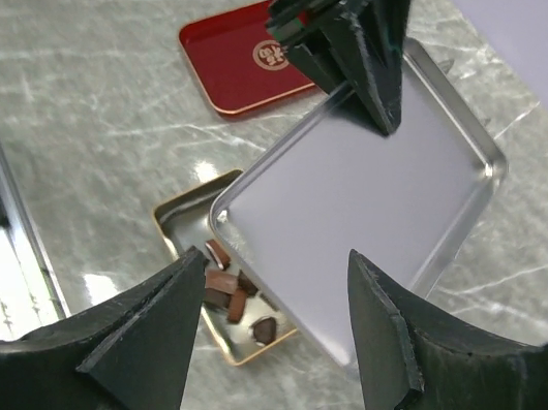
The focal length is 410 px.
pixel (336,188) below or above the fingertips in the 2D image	Above
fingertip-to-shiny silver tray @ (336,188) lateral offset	Right: 3.3 cm
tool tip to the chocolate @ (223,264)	31.7 cm
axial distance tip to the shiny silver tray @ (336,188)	8.1 cm
